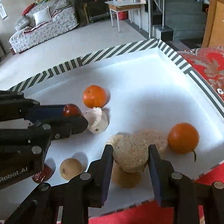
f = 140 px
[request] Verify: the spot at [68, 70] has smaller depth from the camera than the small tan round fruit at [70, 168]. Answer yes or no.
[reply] No.
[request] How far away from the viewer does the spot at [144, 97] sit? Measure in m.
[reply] 0.192 m.
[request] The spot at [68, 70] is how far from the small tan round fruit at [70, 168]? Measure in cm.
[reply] 16.5 cm.
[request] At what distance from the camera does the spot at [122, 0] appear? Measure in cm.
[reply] 193.1 cm.
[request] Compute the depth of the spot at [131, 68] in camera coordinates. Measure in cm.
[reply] 23.3 cm.
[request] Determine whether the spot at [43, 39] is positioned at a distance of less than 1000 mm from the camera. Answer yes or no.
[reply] No.
